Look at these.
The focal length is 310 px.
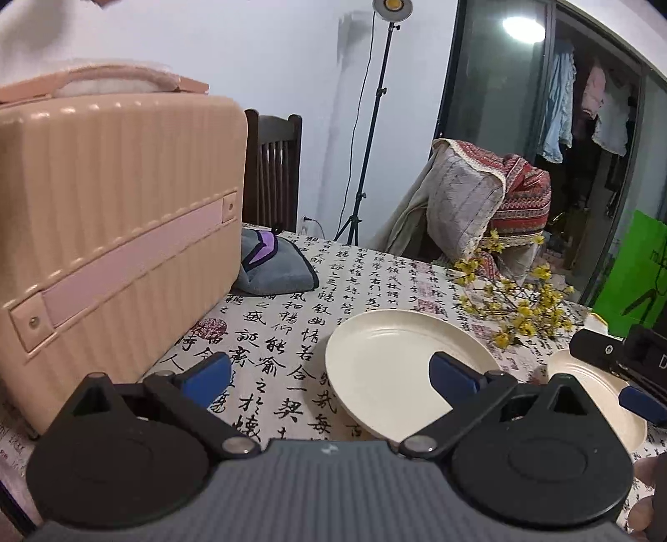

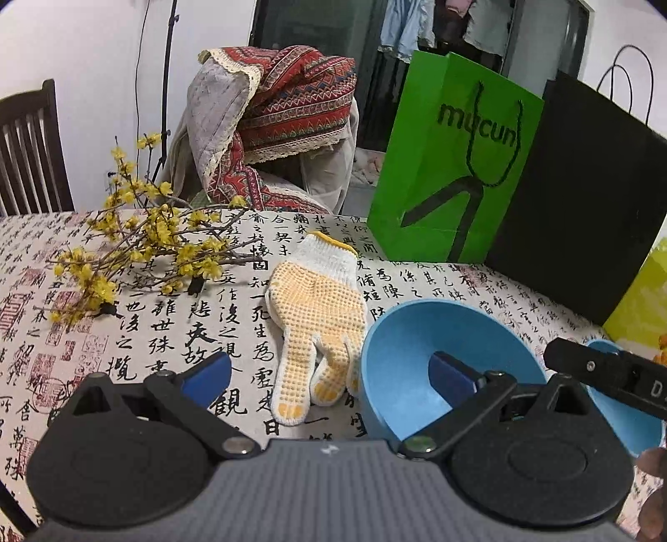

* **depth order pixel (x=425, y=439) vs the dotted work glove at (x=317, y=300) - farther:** The dotted work glove at (x=317, y=300)
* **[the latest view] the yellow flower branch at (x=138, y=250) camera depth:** 26.3 cm
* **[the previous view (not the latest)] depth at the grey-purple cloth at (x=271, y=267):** 44.3 cm
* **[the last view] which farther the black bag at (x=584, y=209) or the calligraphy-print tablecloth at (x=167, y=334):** The black bag
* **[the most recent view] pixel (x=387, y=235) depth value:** 41.3 cm
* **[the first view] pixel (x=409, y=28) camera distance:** 129.0 cm
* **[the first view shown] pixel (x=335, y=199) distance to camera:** 177.3 cm
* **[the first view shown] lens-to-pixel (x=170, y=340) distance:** 26.9 cm
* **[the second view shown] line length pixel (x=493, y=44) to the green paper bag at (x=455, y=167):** 278.0 cm
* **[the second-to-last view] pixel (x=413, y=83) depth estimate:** 145.5 cm
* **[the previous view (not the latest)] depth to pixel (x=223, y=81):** 53.0 cm
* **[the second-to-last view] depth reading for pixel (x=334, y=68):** 134.5 cm
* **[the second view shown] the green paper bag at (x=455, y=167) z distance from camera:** 33.8 cm
